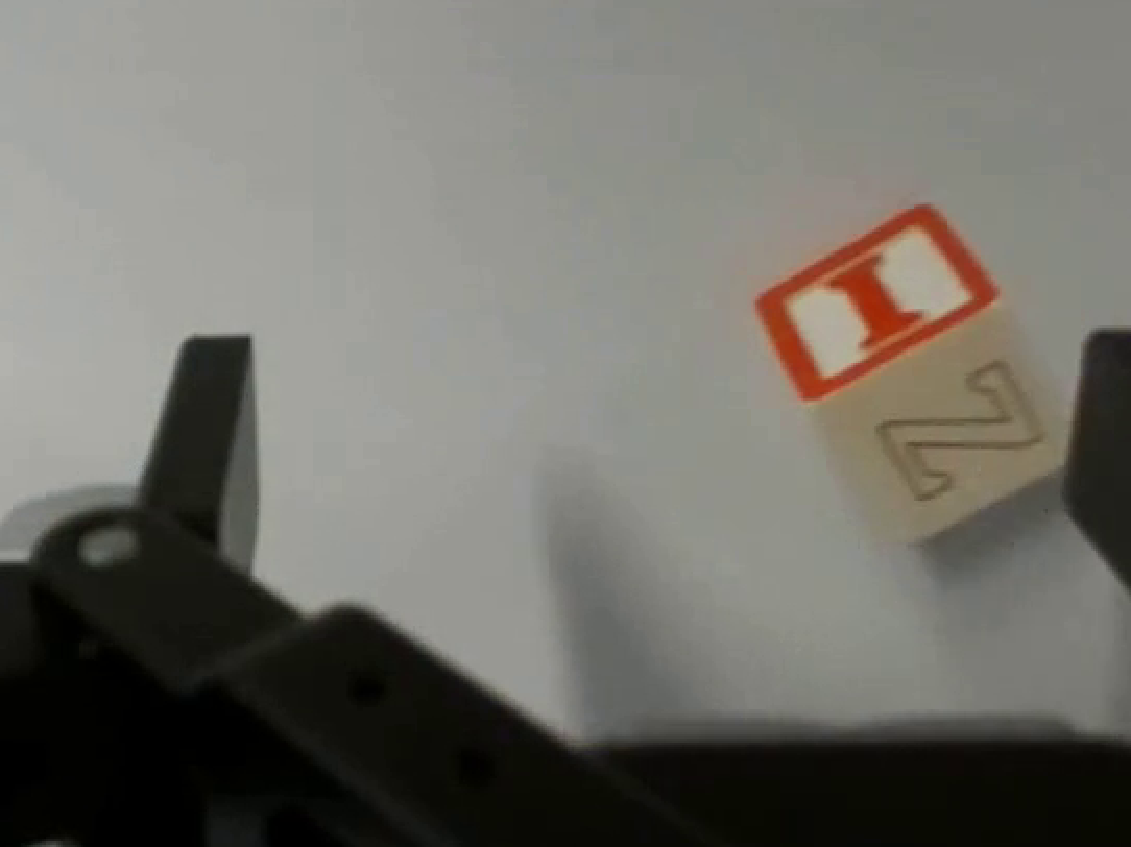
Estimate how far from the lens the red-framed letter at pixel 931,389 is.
around 0.212 metres
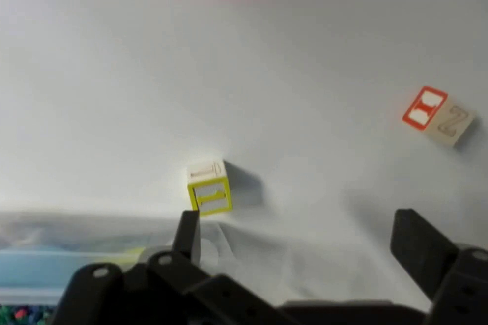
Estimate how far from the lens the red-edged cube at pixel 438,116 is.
around 0.260 metres
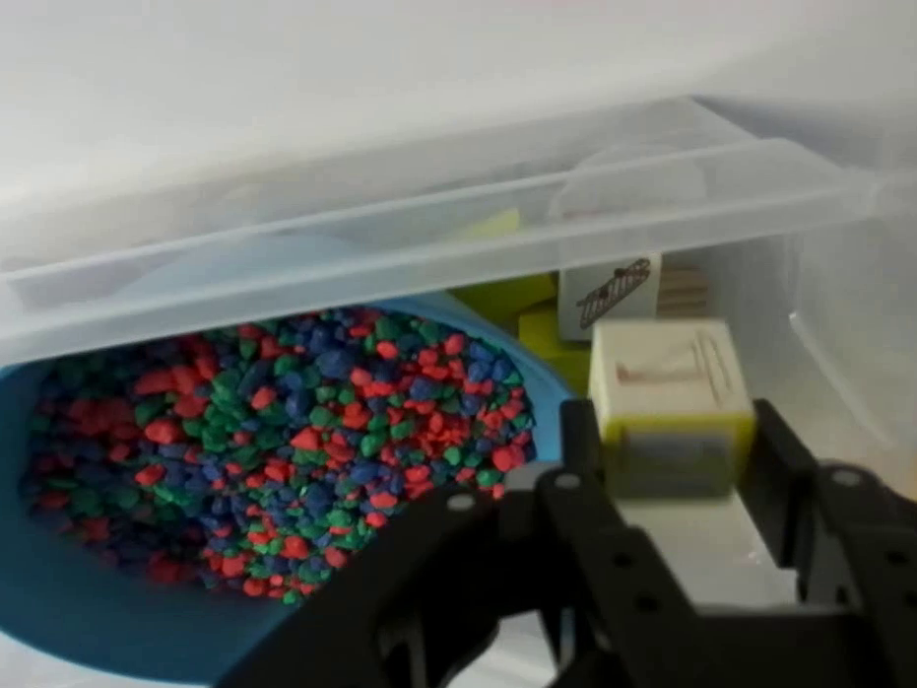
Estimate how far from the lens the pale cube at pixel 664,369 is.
around 0.160 metres
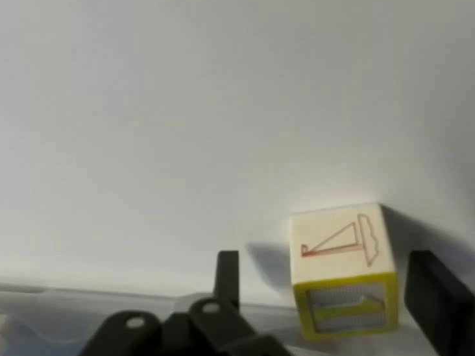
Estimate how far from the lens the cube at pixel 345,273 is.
around 0.141 metres
